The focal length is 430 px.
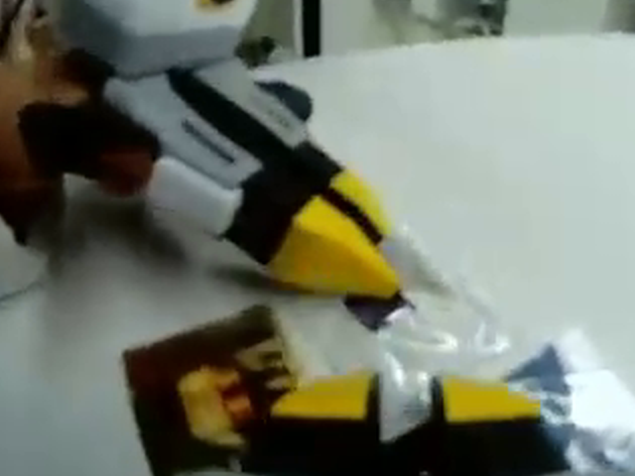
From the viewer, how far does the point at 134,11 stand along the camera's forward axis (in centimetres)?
12.0

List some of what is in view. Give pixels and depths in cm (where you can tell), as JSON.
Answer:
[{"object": "dark brown printed sachet", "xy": [194, 408], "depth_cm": 13.8}, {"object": "crumpled clear plastic packet", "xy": [464, 329]}]

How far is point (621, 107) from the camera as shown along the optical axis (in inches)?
12.02

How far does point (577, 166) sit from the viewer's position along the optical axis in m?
0.235

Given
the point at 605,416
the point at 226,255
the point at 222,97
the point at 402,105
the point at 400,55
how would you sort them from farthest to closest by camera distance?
the point at 400,55 → the point at 402,105 → the point at 226,255 → the point at 222,97 → the point at 605,416

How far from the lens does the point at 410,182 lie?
0.760 ft

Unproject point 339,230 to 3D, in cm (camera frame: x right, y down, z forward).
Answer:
(0.8, -0.3, 15.1)

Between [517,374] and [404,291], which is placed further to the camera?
[404,291]

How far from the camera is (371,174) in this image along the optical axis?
0.783 feet

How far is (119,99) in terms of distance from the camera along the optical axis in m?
0.136

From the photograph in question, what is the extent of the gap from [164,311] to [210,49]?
112 millimetres

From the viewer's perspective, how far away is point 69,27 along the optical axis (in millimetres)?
130

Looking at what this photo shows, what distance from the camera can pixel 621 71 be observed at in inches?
15.32

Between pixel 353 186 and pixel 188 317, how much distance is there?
90mm

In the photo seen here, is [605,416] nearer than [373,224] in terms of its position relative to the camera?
Yes

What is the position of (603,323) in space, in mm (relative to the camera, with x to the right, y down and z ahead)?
(118, 40, 146)

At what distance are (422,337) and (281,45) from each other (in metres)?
1.947

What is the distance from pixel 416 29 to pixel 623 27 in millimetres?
1674
